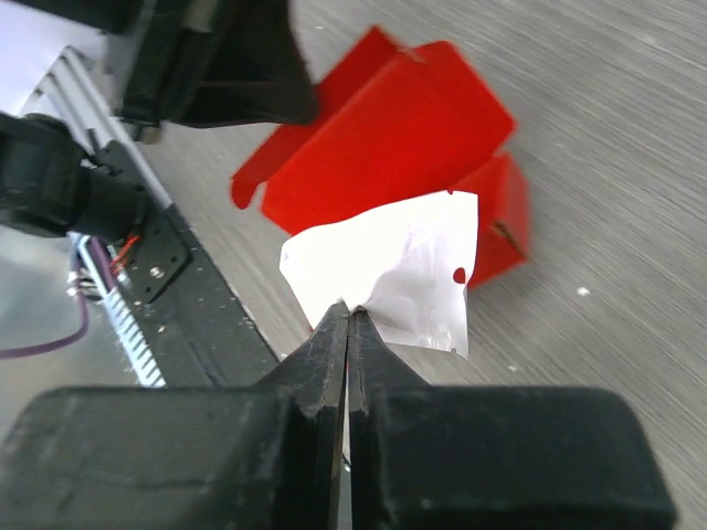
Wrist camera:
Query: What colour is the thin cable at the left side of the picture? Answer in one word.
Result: Purple
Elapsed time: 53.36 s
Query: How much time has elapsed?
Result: The elapsed time is 53.36 seconds.
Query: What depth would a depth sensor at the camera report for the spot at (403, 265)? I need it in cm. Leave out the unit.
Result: 13.5
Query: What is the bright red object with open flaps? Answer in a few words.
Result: An open cardboard box
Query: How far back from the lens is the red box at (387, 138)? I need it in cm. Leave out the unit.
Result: 23.9
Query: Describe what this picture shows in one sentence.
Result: A black gripper holds a torn white piece of material above an open red box on a grey, wood-grained surface, with robot equipment at the left.
